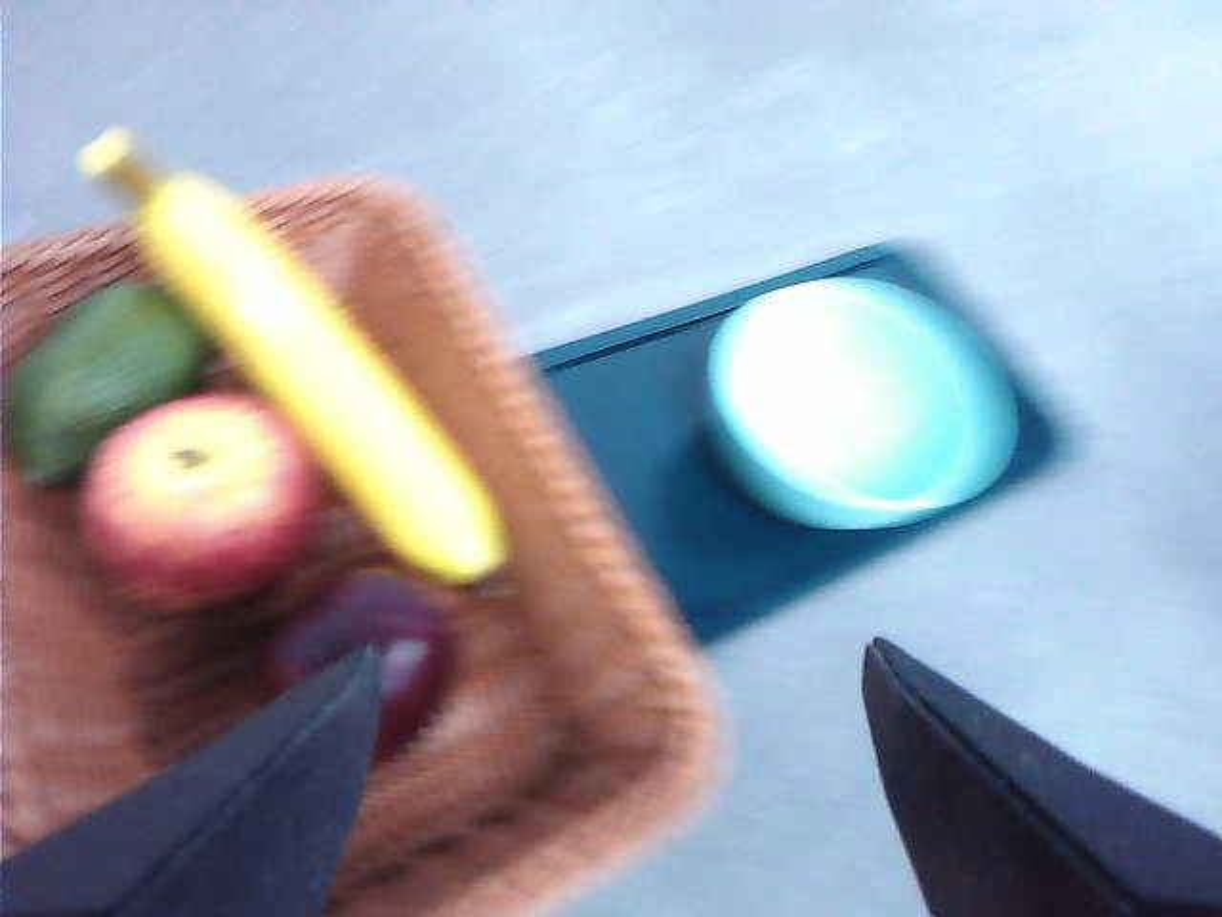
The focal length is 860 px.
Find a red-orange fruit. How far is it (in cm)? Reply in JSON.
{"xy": [189, 499], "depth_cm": 27.2}
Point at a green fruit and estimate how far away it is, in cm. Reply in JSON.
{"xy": [98, 371], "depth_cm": 30.7}
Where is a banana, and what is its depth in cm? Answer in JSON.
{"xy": [314, 371], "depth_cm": 33.2}
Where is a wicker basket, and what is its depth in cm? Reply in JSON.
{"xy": [611, 629], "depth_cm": 30.2}
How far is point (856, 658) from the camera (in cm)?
37.7
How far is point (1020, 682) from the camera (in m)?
0.387
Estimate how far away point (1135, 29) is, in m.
0.760
